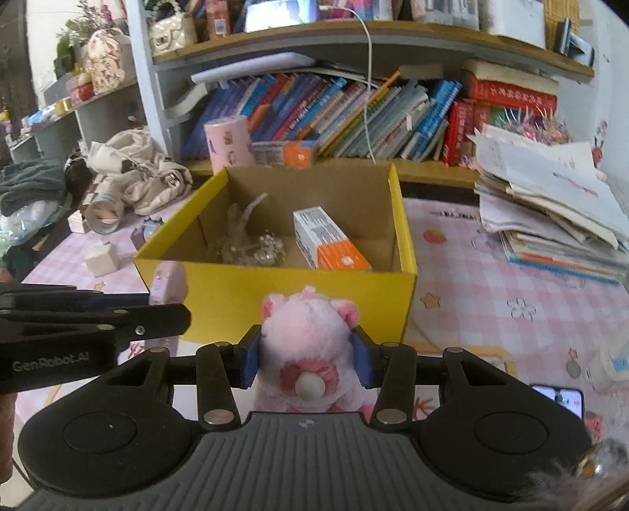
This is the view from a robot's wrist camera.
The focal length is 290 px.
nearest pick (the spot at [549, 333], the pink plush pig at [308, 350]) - The pink plush pig at [308, 350].
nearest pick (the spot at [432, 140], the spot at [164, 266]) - The spot at [164, 266].
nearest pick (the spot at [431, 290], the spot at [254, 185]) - The spot at [431, 290].
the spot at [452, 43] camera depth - 398 mm.
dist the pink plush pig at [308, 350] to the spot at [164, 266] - 107 mm.
